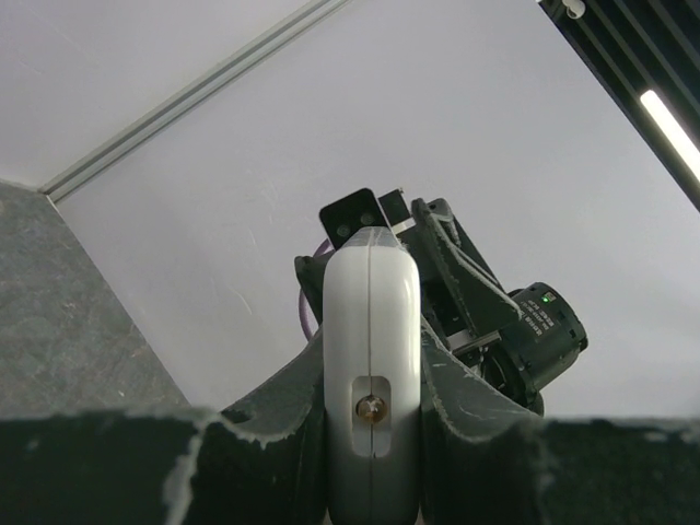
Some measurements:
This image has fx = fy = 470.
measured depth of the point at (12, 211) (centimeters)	72.2
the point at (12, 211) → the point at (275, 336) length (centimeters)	43.6
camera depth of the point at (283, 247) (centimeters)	85.8
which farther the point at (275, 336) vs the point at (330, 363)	point at (275, 336)
